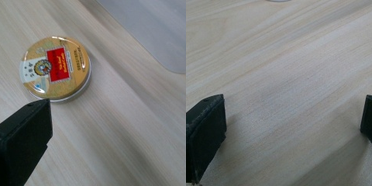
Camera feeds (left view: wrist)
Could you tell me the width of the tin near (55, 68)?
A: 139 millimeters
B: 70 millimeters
B
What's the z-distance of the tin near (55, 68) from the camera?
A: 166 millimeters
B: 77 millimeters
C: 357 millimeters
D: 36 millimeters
A
